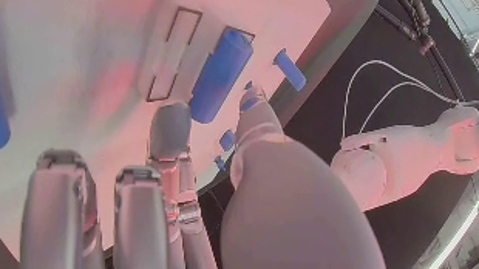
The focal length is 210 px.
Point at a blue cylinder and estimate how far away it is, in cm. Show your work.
Position in the image: (220, 73)
Endpoints: (204, 68), (232, 84)
Apparent span = √((232 - 204)² + (84 - 68)²) = 32 px
True span ≈ 2.2 cm
Depth = focal length · true span / apparent span = 210 · 2.2 / 32 = 14.4 cm
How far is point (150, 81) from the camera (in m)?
0.122
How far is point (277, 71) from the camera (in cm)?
28.1
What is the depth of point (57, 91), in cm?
8.6
